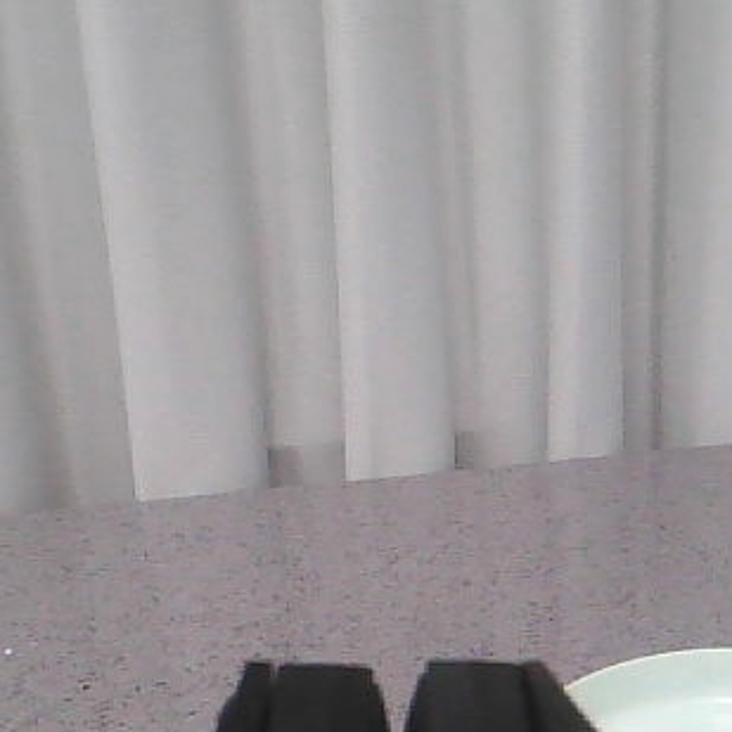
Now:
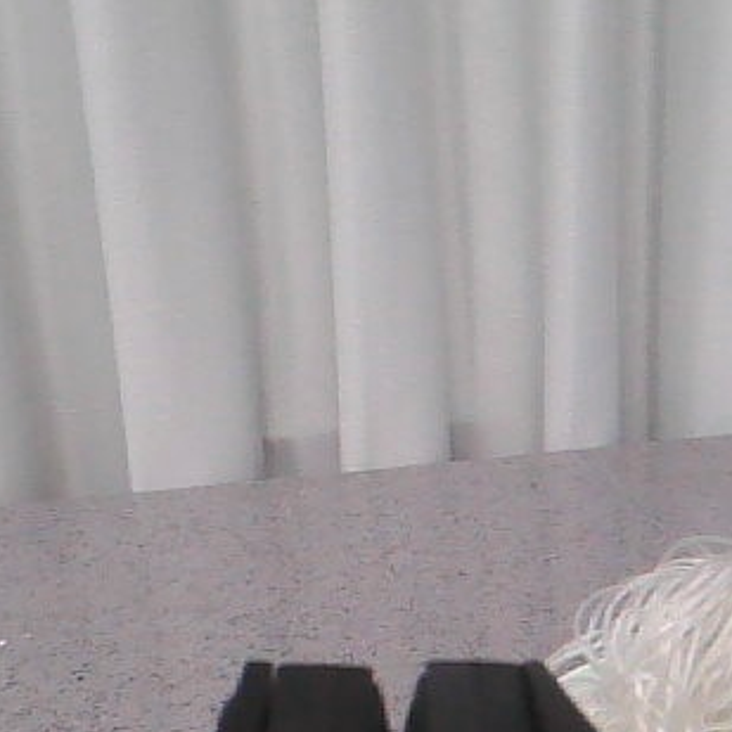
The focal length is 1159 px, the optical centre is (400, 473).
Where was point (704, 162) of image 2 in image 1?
[708, 171]
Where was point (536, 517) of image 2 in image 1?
[541, 526]
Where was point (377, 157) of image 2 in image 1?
[382, 167]
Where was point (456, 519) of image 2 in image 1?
[460, 528]
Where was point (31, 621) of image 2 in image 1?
[38, 630]
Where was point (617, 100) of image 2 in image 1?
[620, 110]
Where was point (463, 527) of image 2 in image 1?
[467, 535]
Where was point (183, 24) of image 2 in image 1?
[189, 36]
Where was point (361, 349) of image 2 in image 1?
[366, 358]
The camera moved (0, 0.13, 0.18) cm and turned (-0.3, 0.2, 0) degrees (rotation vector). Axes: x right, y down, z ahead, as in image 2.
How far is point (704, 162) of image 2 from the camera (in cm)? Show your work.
Match in image 1: (708, 171)
Lens distortion: small
With the camera's turn undone = (708, 171) rotated by (0.3, -0.2, 0) degrees = (704, 165)
Shift in y = 165 - 162 = 3 px, too small to triangulate
Estimated depth ≈ 70.9 cm
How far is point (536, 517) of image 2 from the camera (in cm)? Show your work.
Match in image 1: (541, 526)
Lens distortion: small
With the camera's turn undone = (541, 526) rotated by (0.3, -0.2, 0) degrees = (537, 520)
Shift in y = 520 - 517 = 3 px, too small to triangulate
Estimated depth ≈ 65.0 cm
